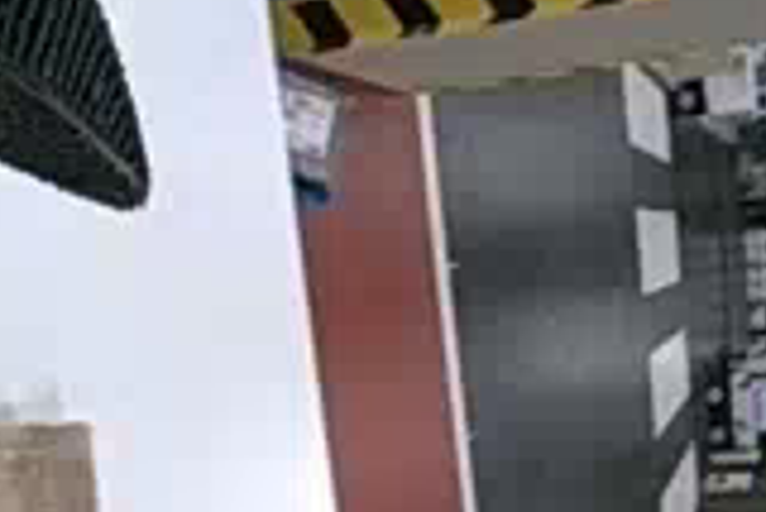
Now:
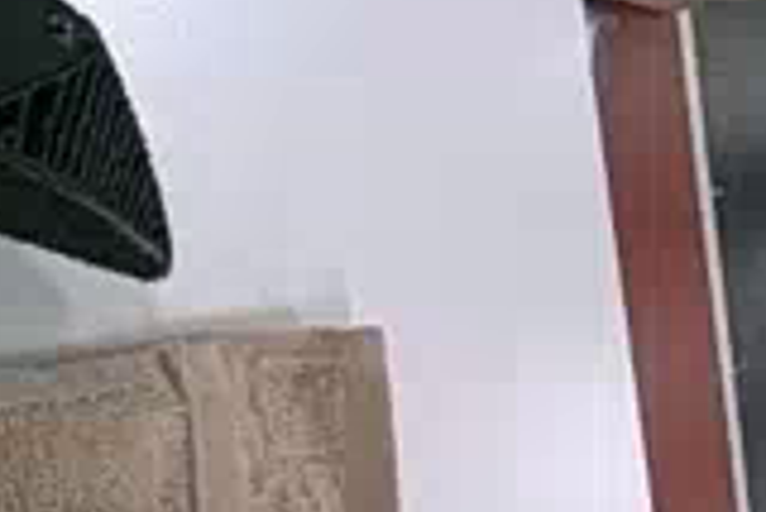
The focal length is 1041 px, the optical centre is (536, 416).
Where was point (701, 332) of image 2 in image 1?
[437, 400]
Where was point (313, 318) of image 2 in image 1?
[28, 414]
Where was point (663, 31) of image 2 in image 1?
[402, 111]
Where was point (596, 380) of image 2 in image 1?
[293, 460]
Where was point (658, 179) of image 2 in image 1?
[396, 251]
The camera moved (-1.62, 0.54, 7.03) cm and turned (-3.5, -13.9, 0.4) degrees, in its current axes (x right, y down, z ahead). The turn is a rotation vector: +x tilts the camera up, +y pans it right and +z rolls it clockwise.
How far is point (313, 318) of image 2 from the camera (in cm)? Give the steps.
Match in image 1: (28, 414)
Lens distortion: small
With the camera's turn undone = (28, 414) rotated by (3.5, 13.9, -0.4) degrees = (312, 355)
Parallax in y = 355 - 318 = 37 px
Pixels from centre = 355 - 416 = -61 px
Depth = (focal length * move down - pixels from centre * move ahead) / parallax = (1041 * 0.54 - (-61) * 7.03) / 37 = (562.14 - (-428.83)) / 37 = 990.97 / 37 = 26.8 cm
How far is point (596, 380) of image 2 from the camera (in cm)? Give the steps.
Match in image 1: (293, 460)
Lens distortion: small
With the camera's turn undone = (293, 460) rotated by (3.5, 13.9, -0.4) degrees = (550, 397)
Parallax in x = 550 - 596 = -46 px
Pixels from centre = 550 - 536 = 14 px
Depth = (focal length * move right - pixels from centre * move ahead) / parallax = (1041 * (-1.62) - 14 * 7.03) / (-46) = (-1686.42 - 98.42) / (-46) = -1784.84 / (-46) = 38.8 cm
